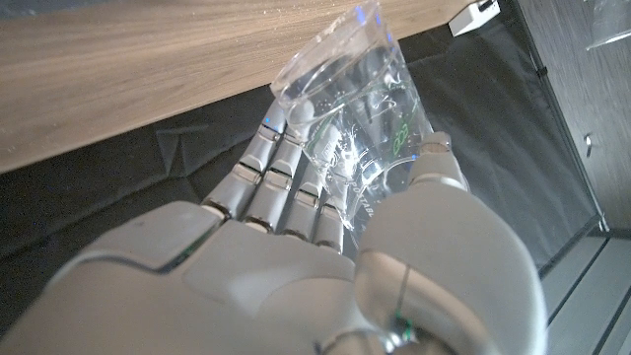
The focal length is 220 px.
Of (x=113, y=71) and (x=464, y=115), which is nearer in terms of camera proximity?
(x=113, y=71)

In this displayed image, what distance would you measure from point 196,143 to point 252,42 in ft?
0.741

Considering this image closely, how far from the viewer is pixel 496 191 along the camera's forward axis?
0.687 metres

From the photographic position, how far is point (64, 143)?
349mm

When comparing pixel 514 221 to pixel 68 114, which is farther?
pixel 514 221

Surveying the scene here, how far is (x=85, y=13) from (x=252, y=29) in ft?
0.581

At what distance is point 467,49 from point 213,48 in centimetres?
77.2

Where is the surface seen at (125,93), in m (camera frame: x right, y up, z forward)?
(-0.274, 0.121, 0.310)

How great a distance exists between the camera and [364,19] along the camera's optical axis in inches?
3.63

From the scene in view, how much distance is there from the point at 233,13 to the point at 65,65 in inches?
7.24

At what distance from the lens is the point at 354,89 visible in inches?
3.81

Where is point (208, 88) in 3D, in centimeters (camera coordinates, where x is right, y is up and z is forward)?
(-20.2, 16.4, 40.0)

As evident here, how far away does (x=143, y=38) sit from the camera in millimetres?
245

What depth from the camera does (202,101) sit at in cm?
43.1

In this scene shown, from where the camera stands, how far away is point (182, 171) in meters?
0.445

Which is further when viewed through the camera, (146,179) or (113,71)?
(146,179)

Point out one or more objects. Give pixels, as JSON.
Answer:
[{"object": "larger cup", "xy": [351, 117]}]

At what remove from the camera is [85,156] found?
400 millimetres
